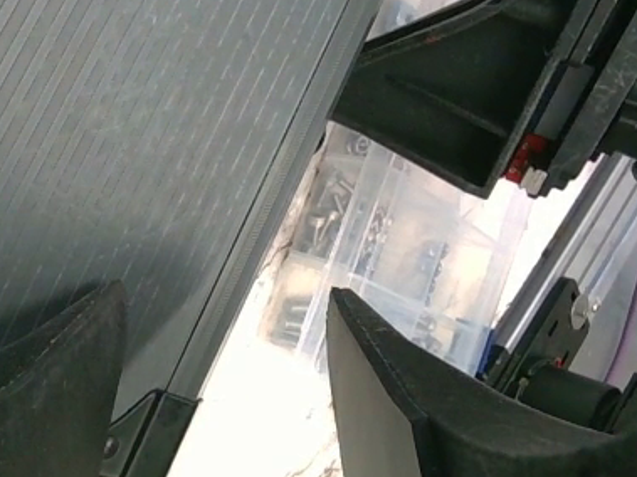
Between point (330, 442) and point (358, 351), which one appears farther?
point (330, 442)

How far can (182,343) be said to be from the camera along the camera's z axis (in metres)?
0.159

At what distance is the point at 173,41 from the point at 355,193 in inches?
7.55

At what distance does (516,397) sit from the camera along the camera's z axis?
0.496 m

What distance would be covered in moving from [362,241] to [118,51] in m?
0.221

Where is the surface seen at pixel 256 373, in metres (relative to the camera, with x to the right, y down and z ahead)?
(-0.031, 0.066, 0.322)

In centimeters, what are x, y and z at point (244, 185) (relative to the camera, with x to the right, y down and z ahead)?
(-1.9, -1.3, 16.3)

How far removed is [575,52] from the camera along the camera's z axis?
0.212 metres

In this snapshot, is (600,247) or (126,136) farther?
(600,247)

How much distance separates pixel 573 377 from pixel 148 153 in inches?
17.03

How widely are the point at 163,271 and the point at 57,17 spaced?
0.060 m

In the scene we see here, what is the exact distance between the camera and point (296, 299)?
0.329 meters

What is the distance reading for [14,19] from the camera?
11.4cm

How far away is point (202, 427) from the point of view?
0.996 feet

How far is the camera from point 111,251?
0.139m

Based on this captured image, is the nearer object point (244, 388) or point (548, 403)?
point (244, 388)

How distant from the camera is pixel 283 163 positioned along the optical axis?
0.171 meters

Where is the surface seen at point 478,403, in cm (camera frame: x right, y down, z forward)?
(2.0, 2.1, 8.6)

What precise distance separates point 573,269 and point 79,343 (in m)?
0.506

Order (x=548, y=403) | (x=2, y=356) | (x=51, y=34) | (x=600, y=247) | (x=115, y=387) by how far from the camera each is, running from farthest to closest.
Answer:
(x=600, y=247) > (x=548, y=403) > (x=115, y=387) > (x=51, y=34) > (x=2, y=356)

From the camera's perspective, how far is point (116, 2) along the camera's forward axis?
127 millimetres

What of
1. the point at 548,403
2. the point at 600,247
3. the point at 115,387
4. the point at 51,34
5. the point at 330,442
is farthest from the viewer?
the point at 600,247
